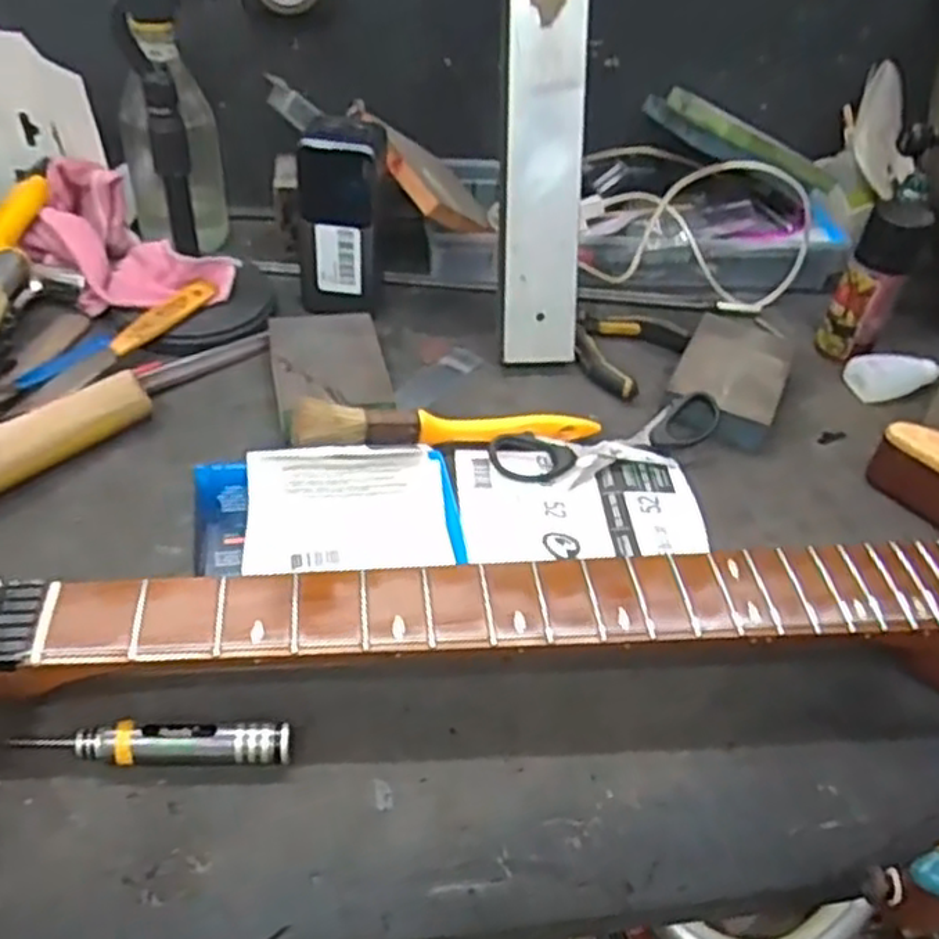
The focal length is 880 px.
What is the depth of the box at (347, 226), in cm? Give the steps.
Opposite edges: (341, 116), (341, 313)
Real size parallel to the image plane ≈ 13.8 cm
Size in the image = 313 − 116 = 197 px
Depth = focal length × real size ÷ size in the image = 880 × 13.8 ÷ 197 = 61.6 cm
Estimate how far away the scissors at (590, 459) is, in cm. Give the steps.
Opposite edges: (497, 472), (719, 421)
Real size parallel to the image plane ≈ 14.3 cm
Size in the image = √((719 − 497)² + (472 − 421)²) = 228 px
Depth = focal length × real size ÷ size in the image = 880 × 14.3 ÷ 228 = 55.2 cm
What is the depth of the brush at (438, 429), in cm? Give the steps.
Opposite edges: (289, 424), (601, 424)
Real size parallel to the image plane ≈ 19.1 cm
Size in the image = 601 − 289 = 312 px
Depth = focal length × real size ÷ size in the image = 880 × 19.1 ÷ 312 = 53.9 cm
